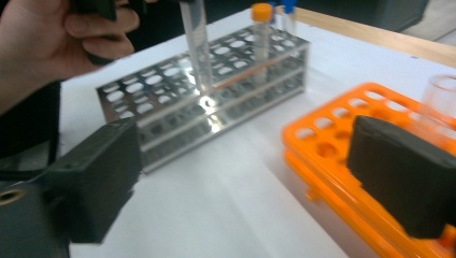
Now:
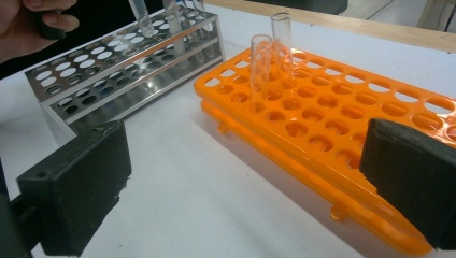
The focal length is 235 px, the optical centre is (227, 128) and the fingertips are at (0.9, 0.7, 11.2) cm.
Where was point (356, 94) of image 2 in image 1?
out of view
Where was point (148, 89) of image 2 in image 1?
[218, 119]
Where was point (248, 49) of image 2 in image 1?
[351, 94]
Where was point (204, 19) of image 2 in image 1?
[294, 47]
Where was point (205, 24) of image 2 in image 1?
[295, 51]
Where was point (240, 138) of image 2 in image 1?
[334, 210]
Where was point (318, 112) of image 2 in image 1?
out of view
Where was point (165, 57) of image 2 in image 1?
[242, 85]
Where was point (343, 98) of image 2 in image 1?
out of view
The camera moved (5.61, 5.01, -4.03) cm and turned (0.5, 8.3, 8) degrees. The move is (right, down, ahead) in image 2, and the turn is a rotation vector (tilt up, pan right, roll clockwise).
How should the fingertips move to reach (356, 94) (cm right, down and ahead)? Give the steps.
In image 1: out of view, so can't triangulate
Depth by eye ≈ 20.8 cm
Right of the camera = (x − centre x) × depth / focal length = (356 − 227) × 20.8 / 235 = 11.4 cm
Down from the camera = (y − centre y) × depth / focal length = (94 − 128) × 20.8 / 235 = -3.0 cm
From the fingertips = (right, down, depth) − fingertips = (11.4, -3.0, 20.8) − (0.9, 0.7, 11.2) = (10.5, -3.7, 9.6) cm
Would the fingertips close on that exact spot? no
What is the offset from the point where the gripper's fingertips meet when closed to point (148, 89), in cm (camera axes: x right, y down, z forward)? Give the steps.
In image 1: (218, 119)
Lens distortion: small
Without the rotation = (218, 119) rotated by (-0.5, -8.3, -8) degrees = (183, 125)
Shift in y = 125 − 89 = 36 px
Pixels from centre = 125 − 128 = -3 px
Depth = (focal length × move down − pixels from centre × move ahead) / shift = (235 × 5.01 − (-3) × (-4.03)) / 36 = (1177.35 − 12.09) / 36 = 1165.26 / 36 = 32.4 cm
Right of the camera = (x − centre x) × depth / focal length = (148 − 227) × 32.4 / 235 = -10.9 cm
Down from the camera = (y − centre y) × depth / focal length = (89 − 128) × 32.4 / 235 = -5.4 cm
From the fingertips = (right, down, depth) − fingertips = (-10.9, -5.4, 32.4) − (0.9, 0.7, 11.2) = (-11.8, -6.1, 21.2) cm
Would the fingertips close on that exact spot? no
